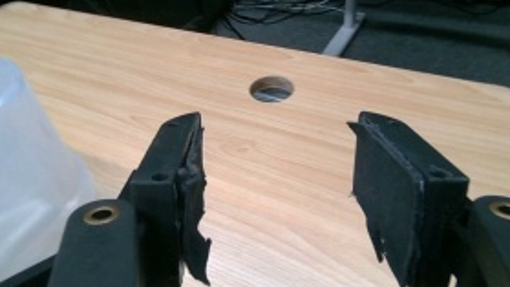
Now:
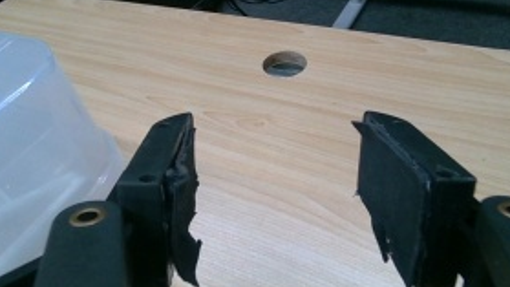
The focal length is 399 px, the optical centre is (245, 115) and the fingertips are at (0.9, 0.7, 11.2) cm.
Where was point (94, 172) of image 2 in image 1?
[62, 198]
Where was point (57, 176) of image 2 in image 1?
[21, 203]
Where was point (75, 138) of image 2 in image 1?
[43, 163]
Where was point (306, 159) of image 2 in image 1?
[288, 189]
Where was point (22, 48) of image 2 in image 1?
out of view
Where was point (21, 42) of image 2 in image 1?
out of view
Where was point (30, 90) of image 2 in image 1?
out of view
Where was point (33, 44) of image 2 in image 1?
[4, 65]
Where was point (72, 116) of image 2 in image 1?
[41, 139]
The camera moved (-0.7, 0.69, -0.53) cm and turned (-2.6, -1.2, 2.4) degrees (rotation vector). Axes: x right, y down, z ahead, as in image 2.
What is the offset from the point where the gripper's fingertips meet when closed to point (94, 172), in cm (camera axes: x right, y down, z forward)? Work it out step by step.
In image 1: (62, 198)
Lens distortion: small
Without the rotation = (62, 198) rotated by (2.6, 1.2, -2.4) degrees = (77, 186)
Disparity in x = 77 − 94 = -17 px
Pixels from centre = 77 − 245 = -168 px
Depth = (focal length × move right − pixels from centre × move ahead) / disparity = (399 × (-0.7) − (-168) × (-0.53)) / (-17) = (-279.3 − 89.04) / (-17) = -368.34 / (-17) = 21.7 cm
Right of the camera = (x − centre x) × depth / focal length = (94 − 245) × 21.7 / 399 = -8.2 cm
Down from the camera = (y − centre y) × depth / focal length = (172 − 115) × 21.7 / 399 = 3.1 cm
Offset = (right, down, depth) − fingertips = (-8.2, 3.1, 21.7) − (0.9, 0.7, 11.2) = (-9.1, 2.4, 10.5) cm
Would the fingertips close on that exact spot? no
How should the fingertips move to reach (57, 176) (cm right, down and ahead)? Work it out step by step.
In image 1: (21, 203)
Lens distortion: small
Without the rotation = (21, 203) rotated by (2.6, 1.2, -2.4) degrees = (37, 192)
Disparity in x = 37 − 57 = -20 px
Pixels from centre = 37 − 245 = -208 px
Depth = (focal length × move right − pixels from centre × move ahead) / disparity = (399 × (-0.7) − (-208) × (-0.53)) / (-20) = (-279.3 − 110.24) / (-20) = -389.54 / (-20) = 19.5 cm
Right of the camera = (x − centre x) × depth / focal length = (57 − 245) × 19.5 / 399 = -9.2 cm
Down from the camera = (y − centre y) × depth / focal length = (176 − 115) × 19.5 / 399 = 3.0 cm
Offset = (right, down, depth) − fingertips = (-9.2, 3.0, 19.5) − (0.9, 0.7, 11.2) = (-10.1, 2.3, 8.3) cm
Would the fingertips close on that exact spot? no
